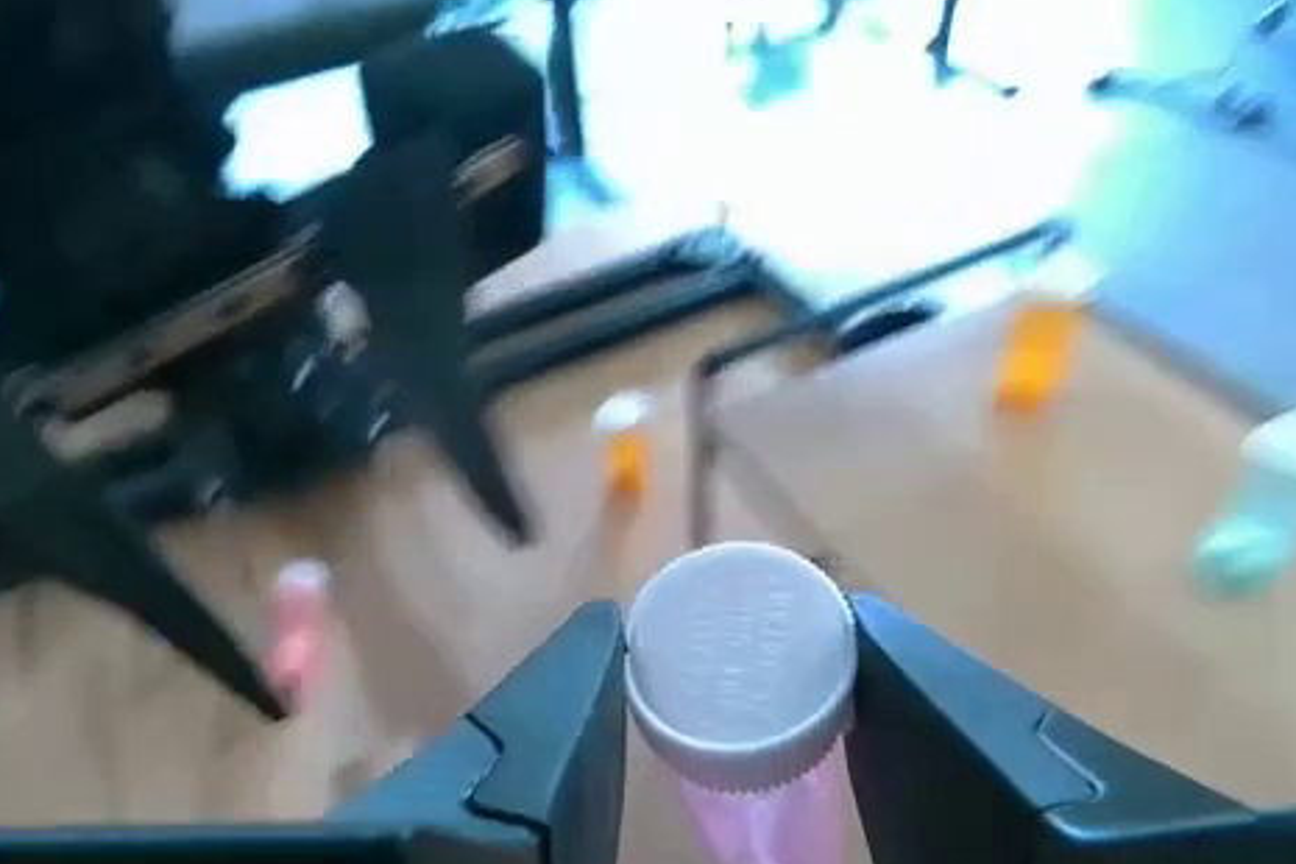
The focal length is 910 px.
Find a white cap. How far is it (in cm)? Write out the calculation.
Position in the image: (742, 642)
Edges: (741, 544), (741, 790)
Size in the image = 790 - 544 = 246 px
Actual size: about 2.6 cm
Distance from the camera = focal length * actual size / size in the image = 910 * 2.6 / 246 = 9.6 cm
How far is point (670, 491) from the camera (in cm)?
56.4
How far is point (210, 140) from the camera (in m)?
0.172
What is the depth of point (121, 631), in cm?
50.5
